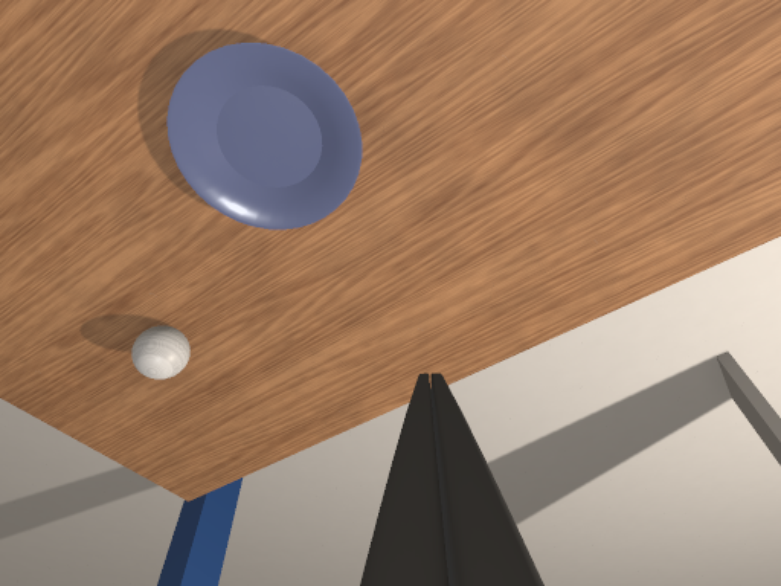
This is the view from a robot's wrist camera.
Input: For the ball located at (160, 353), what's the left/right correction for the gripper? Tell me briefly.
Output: Close to 0.244 metres left.
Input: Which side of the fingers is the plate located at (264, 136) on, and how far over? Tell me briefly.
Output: Roughly 0.115 metres left.
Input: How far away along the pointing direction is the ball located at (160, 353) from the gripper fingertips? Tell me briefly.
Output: About 0.255 metres along the axis.
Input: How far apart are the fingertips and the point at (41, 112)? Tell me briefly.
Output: Looks like 0.422 metres.
